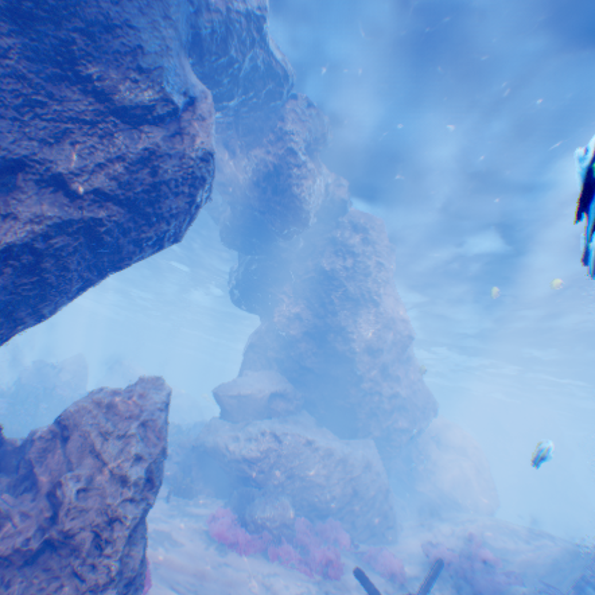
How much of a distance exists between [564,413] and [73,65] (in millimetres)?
58374

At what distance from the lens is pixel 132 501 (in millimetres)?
6327

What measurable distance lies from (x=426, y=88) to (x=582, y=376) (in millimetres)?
31639

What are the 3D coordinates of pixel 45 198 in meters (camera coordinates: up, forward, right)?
(1.40, 5.83, -3.56)

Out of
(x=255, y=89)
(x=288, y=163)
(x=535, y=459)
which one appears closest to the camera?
(x=535, y=459)

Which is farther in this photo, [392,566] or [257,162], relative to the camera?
[392,566]

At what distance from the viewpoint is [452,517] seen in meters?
20.4

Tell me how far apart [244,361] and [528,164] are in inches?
531

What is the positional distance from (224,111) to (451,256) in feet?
44.8

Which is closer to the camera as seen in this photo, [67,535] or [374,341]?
[67,535]

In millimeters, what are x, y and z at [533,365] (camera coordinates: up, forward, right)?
(-5275, 35065, 18385)

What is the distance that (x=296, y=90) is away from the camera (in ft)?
42.1

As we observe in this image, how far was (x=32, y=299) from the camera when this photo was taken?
6.27m

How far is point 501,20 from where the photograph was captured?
31.6 feet

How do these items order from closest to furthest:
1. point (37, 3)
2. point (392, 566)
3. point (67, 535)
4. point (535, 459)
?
1. point (37, 3)
2. point (67, 535)
3. point (535, 459)
4. point (392, 566)

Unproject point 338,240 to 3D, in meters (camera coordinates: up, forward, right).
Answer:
(2.34, 17.53, 1.62)

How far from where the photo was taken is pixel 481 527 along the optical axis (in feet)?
58.6

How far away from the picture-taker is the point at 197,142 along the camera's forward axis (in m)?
7.14

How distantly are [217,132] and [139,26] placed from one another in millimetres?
6235

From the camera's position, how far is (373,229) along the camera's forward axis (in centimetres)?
1786

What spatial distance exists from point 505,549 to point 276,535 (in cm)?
884

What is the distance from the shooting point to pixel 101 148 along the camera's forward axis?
6236mm

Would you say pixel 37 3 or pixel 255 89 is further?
pixel 255 89
